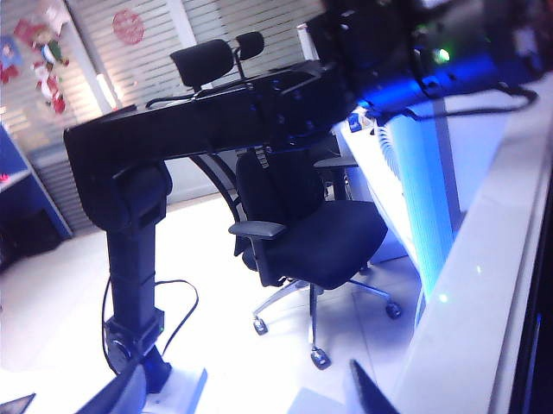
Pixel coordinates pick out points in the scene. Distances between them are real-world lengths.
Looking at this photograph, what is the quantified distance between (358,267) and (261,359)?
532 millimetres

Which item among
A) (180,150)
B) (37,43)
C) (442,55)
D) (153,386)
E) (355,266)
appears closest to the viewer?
(442,55)

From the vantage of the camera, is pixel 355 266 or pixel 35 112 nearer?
pixel 355 266

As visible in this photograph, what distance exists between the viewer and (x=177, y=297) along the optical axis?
2044 millimetres

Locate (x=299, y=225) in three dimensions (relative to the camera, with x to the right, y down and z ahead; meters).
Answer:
(0.068, 0.076, 1.482)

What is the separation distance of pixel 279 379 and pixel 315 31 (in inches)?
52.51

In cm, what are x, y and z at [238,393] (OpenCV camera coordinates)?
(-15.0, 66.3, 138.8)

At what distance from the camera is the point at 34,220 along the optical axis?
3094 mm

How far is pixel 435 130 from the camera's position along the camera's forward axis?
1.559 feet

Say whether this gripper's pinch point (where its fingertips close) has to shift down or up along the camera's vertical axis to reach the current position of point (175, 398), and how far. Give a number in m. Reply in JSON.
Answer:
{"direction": "down", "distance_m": 0.244}

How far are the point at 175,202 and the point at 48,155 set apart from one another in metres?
0.967

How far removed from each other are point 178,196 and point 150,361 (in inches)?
107.34

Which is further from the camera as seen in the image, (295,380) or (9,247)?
(9,247)

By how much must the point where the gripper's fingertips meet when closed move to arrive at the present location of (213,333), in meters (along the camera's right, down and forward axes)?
(-0.285, 0.520, 1.618)

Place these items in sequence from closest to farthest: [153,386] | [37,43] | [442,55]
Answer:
[442,55]
[153,386]
[37,43]

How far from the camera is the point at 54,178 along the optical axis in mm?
2989

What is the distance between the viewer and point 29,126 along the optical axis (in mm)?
2812

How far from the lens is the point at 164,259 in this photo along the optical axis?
2486 millimetres

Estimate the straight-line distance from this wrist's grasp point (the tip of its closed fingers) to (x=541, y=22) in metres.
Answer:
0.204

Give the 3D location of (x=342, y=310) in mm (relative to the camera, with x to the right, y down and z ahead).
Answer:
(247, 423, 1590)

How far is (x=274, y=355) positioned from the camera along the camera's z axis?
1486mm

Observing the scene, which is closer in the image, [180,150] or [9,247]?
[180,150]

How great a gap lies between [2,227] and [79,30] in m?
1.722

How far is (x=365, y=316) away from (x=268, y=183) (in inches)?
25.03

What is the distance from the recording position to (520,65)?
20.4cm

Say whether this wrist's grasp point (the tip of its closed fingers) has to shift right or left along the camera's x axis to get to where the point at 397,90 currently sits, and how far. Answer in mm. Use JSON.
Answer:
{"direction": "right", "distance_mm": 83}

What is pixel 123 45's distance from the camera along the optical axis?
2.542 metres
